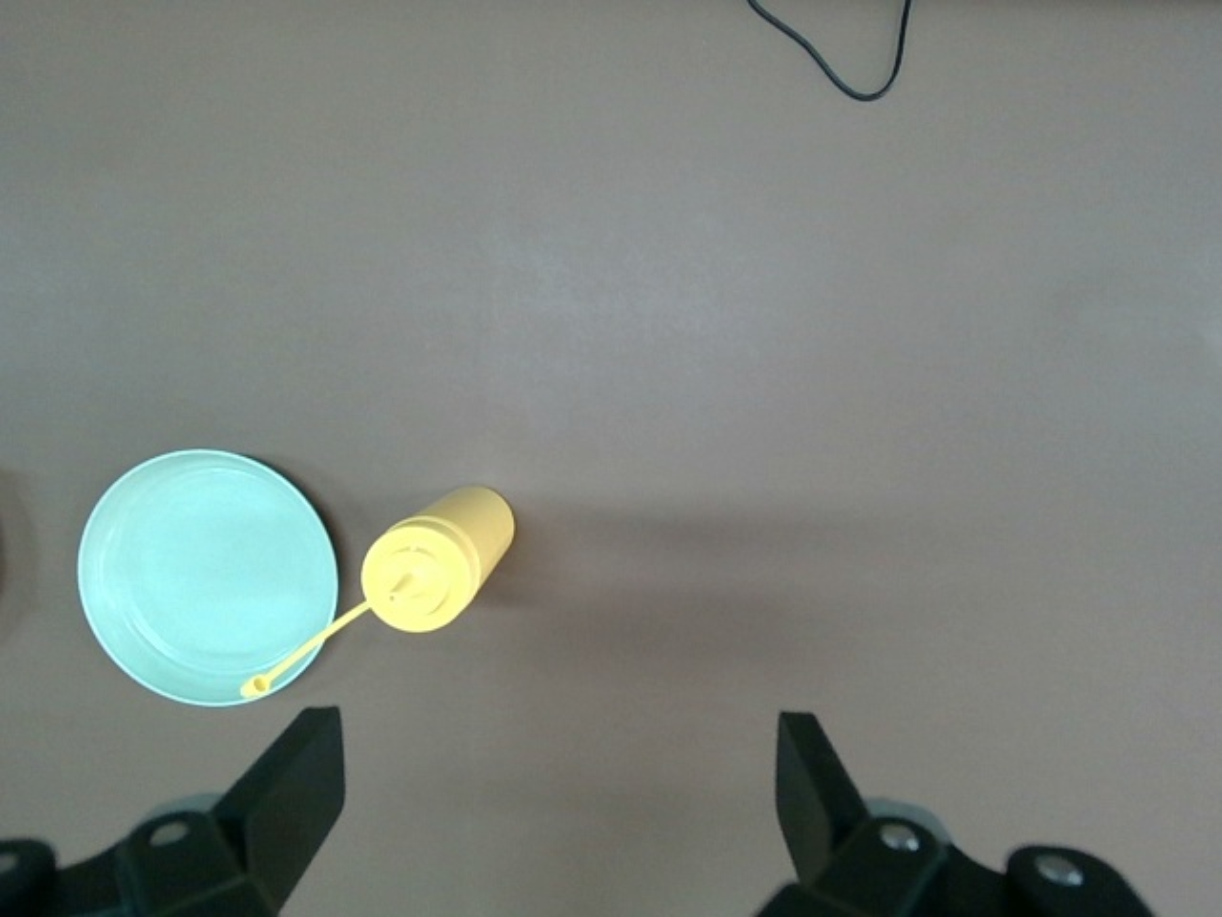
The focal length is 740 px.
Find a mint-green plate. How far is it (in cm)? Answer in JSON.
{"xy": [205, 564], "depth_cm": 57.4}
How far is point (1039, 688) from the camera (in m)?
0.580
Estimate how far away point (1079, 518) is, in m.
0.567
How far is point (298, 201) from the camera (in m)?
0.553
